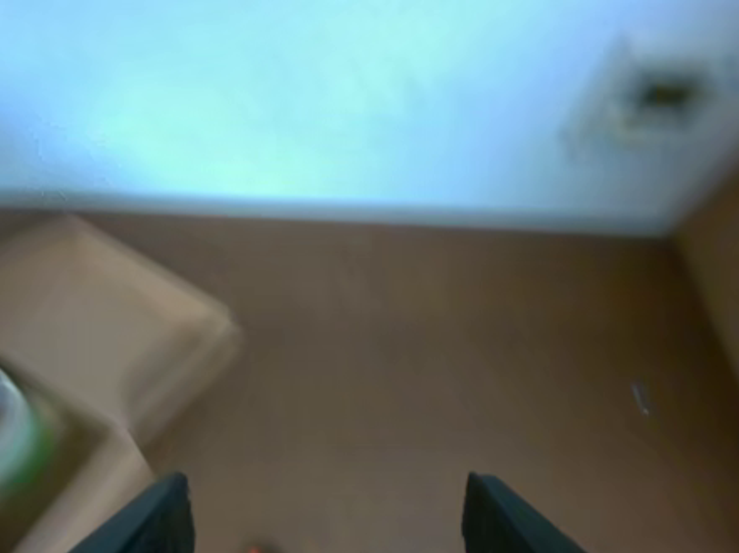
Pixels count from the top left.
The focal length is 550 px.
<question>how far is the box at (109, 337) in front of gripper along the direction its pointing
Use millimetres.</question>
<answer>approx. 365 mm</answer>
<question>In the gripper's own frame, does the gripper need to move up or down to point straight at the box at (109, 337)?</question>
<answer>down</answer>
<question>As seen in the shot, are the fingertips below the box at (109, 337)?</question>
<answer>yes</answer>
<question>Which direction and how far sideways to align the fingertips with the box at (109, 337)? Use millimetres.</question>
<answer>205 mm to the left</answer>
